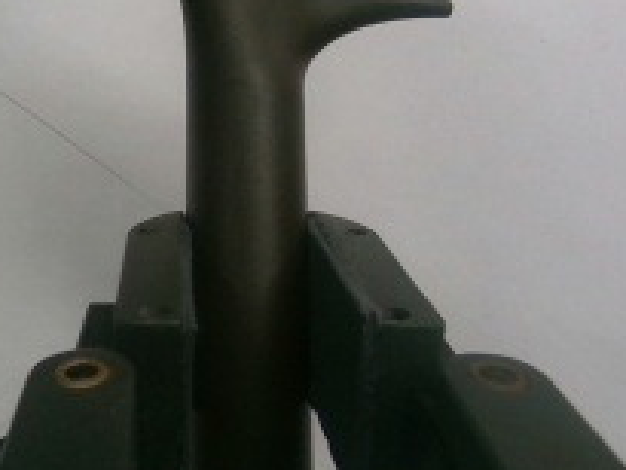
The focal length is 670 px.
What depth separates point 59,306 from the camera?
19.3 cm

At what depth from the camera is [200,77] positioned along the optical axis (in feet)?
0.285

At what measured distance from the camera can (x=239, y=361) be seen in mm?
87

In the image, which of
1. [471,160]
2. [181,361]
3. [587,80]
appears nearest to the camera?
[181,361]

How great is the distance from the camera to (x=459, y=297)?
227mm

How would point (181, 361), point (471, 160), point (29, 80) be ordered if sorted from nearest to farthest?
point (181, 361) < point (29, 80) < point (471, 160)

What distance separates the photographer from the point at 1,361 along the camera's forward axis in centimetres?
18.0

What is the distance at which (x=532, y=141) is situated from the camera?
0.272m

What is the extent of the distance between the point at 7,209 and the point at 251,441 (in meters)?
0.155

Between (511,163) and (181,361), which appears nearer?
(181,361)

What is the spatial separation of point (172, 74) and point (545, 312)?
0.509 ft

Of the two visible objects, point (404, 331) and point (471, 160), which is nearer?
point (404, 331)

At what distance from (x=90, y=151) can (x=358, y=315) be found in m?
0.174

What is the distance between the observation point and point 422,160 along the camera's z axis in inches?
10.04

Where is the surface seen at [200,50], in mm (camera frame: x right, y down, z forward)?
(-15, -24, 87)

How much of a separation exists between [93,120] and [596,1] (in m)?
0.234

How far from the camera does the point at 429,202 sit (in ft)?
0.804

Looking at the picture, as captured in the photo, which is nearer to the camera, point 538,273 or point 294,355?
point 294,355

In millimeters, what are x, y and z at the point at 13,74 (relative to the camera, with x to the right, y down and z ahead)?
(-112, -61, 234)

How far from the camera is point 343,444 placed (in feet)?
0.262

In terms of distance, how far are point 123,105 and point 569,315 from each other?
6.61 inches

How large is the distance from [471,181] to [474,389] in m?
0.190

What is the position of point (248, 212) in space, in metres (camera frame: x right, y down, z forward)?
(-0.008, -0.003, 0.086)
